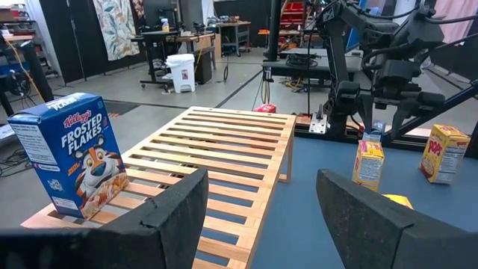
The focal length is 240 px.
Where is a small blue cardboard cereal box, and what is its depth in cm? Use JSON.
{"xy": [62, 128], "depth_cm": 23.0}
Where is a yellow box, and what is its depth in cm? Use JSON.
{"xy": [370, 157], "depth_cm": 45.4}
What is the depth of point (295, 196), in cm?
54.4
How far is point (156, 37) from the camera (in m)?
4.013
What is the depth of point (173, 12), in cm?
414.7
